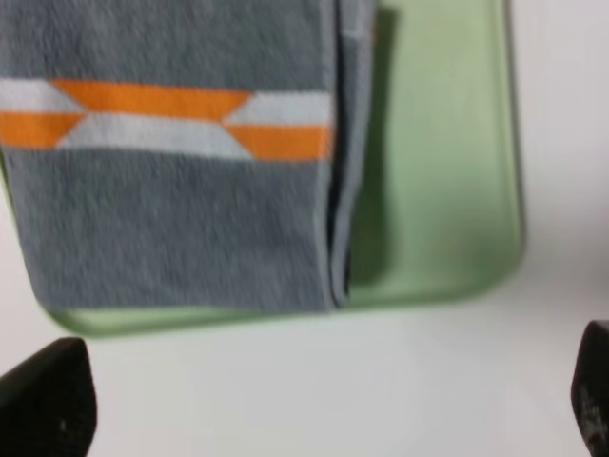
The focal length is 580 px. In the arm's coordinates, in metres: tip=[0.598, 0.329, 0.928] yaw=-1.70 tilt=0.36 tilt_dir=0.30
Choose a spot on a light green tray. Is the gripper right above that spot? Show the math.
Light green tray: pixel (439, 228)
Where the gripper would land: (367, 261)
Offset right in the picture ~ 0.035 m
Offset up in the picture ~ 0.017 m
Picture right, in the arm's axes = (cos(yaw), sin(yaw)) = (cos(-1.70), sin(-1.70)) = (-0.129, -0.992)
Picture up, in the arm's axes = (-sin(yaw), cos(yaw)) = (0.992, -0.129)
Move = offset right * picture right + offset up * picture up = 0.035 * (-0.129, -0.992) + 0.017 * (0.992, -0.129) = (0.012, -0.037) m
Goal = tip + move = (0.598, 0.329) + (0.012, -0.037) = (0.610, 0.292) m
Length of the move = sqrt(0.012**2 + (-0.037)**2) = 0.039 m
Lined up (within 0.02 m)? 0.039 >= 0.02, so no
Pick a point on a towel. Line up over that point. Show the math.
Towel: pixel (183, 137)
Where the gripper would land: (367, 261)
Offset right in the picture ~ -0.083 m
Offset up in the picture ~ 0.061 m
Picture right, in the arm's axes = (cos(yaw), sin(yaw)) = (cos(-1.70), sin(-1.70)) = (-0.129, -0.992)
Picture up, in the arm's axes = (-sin(yaw), cos(yaw)) = (0.992, -0.129)
Move = offset right * picture right + offset up * picture up = -0.083 * (-0.129, -0.992) + 0.061 * (0.992, -0.129) = (0.071, 0.074) m
Goal = tip + move = (0.598, 0.329) + (0.071, 0.074) = (0.669, 0.403) m
Length of the move = sqrt(0.071**2 + 0.074**2) = 0.103 m
Lined up before the move (within 0.02 m)? 0.103 >= 0.02, so no
